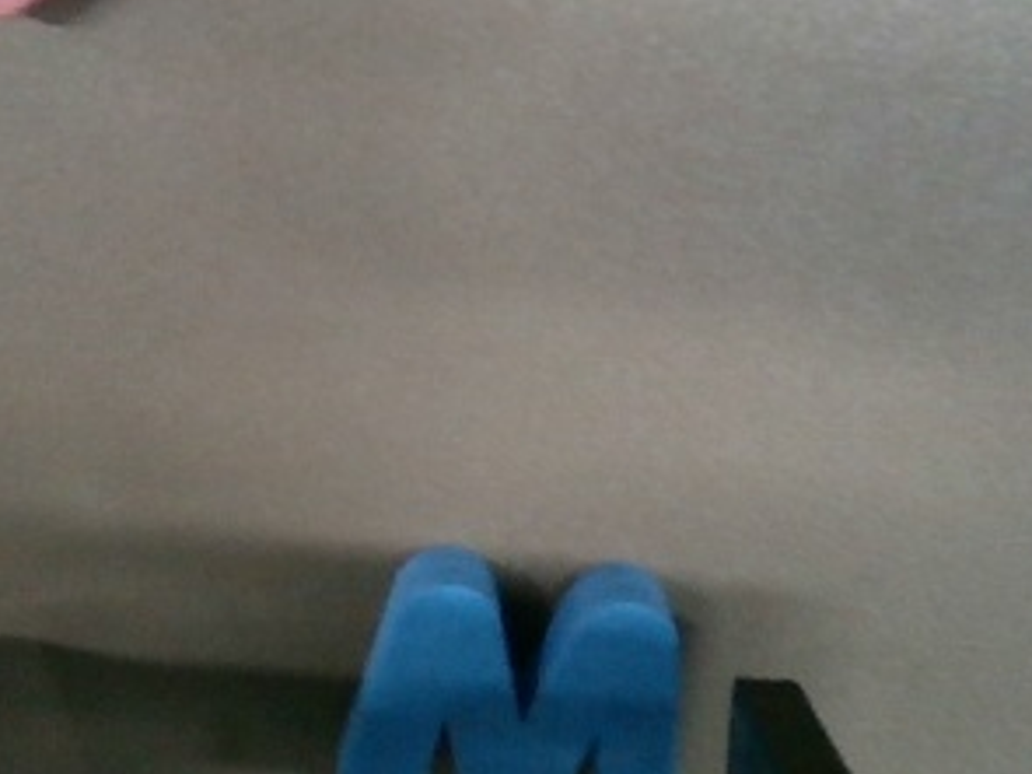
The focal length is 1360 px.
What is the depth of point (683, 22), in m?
0.135
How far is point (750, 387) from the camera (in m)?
0.146
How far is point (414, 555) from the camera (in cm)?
15.0
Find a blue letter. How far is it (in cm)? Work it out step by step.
Pixel: (442, 681)
Edge pixels: (365, 680), (675, 711)
Size in pixels = sqrt((675 - 365)^2 + (711 - 680)^2) = 312 px
Real size: about 3.4 cm
Depth = focal length * real size / size in pixels = 1360 * 3.4 / 312 = 14.8 cm
